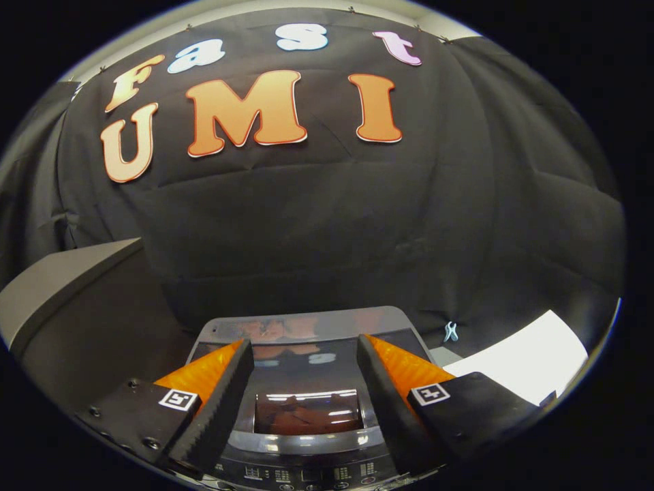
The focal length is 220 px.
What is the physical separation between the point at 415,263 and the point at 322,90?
0.778 meters

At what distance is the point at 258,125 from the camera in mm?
551

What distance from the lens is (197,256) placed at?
0.654 meters

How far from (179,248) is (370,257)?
0.661m

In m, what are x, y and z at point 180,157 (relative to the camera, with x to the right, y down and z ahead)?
(-0.445, -0.323, 0.536)

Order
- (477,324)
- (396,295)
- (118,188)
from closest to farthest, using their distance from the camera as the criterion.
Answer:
(118,188) < (396,295) < (477,324)

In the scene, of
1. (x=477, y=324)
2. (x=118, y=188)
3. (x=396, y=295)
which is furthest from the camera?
(x=477, y=324)

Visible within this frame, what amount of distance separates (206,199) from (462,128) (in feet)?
3.332

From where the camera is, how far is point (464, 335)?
3.587ft

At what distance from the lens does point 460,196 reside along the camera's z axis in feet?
2.495

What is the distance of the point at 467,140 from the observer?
27.21 inches

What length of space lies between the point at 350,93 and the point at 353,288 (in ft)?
2.546

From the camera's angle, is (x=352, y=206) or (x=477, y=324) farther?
(x=477, y=324)

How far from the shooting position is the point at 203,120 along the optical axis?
1.669 ft

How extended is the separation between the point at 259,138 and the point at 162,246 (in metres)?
0.523

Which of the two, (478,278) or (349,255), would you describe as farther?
(478,278)

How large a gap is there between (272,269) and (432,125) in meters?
0.834

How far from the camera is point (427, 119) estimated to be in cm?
63.5

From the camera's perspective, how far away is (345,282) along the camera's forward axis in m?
0.781

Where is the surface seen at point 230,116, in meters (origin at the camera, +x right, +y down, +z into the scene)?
(-0.275, -0.453, 0.524)

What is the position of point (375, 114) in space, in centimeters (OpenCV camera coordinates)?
(17.0, -49.0, 60.1)

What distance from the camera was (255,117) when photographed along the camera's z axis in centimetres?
54.1

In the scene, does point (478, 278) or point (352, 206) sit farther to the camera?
point (478, 278)
